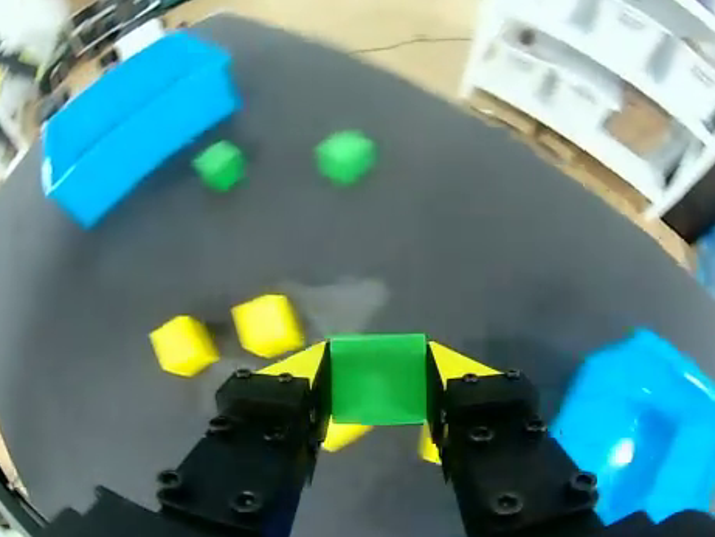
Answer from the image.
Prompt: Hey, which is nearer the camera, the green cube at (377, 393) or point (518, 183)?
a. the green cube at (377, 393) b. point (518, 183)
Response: a

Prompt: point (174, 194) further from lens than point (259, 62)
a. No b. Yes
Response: a

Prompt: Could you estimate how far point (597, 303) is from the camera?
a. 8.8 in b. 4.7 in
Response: a

